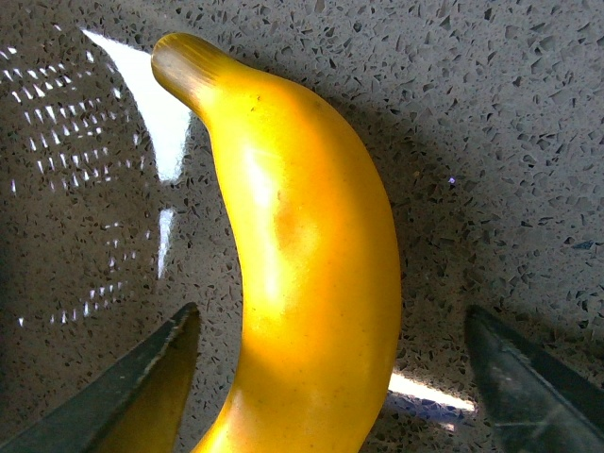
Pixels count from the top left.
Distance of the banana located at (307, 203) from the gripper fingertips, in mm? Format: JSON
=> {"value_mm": 37}
